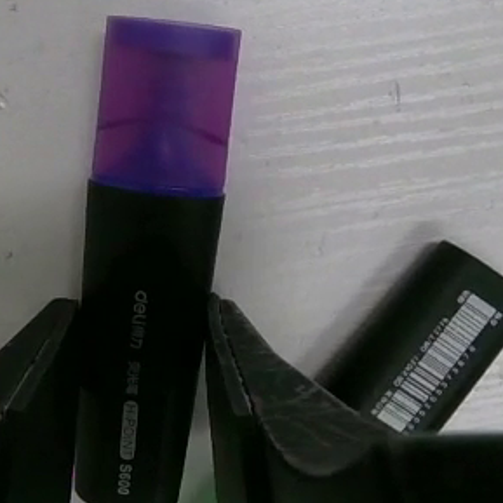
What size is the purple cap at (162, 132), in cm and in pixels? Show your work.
Physical span ≈ 3.1 cm
Endpoints: (156, 193), (174, 23)
Apparent span = √((174 - 156)² + (193 - 23)²) = 171 px
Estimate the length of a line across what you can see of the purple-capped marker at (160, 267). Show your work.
Physical span ≈ 2.5 cm
Endpoints: (86, 259), (210, 273)
Apparent span = √((210 - 86)² + (273 - 259)²) = 125 px
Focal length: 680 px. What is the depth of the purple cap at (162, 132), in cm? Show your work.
Distance from the camera = focal length × physical span / apparent span = 680 × 3.1 / 171 = 12.3 cm
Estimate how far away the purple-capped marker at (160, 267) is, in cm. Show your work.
Distance from the camera = focal length × physical span / apparent span = 680 × 2.5 / 125 = 13.6 cm
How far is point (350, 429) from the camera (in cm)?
7.8
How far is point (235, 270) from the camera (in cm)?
14.9
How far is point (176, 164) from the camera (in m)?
0.128
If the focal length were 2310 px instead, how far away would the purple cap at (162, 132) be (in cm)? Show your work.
Distance from the camera = focal length × physical span / apparent span = 2310 × 3.1 / 171 = 41.9 cm
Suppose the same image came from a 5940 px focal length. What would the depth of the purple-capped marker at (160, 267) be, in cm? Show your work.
Distance from the camera = focal length × physical span / apparent span = 5940 × 2.5 / 125 = 118.8 cm
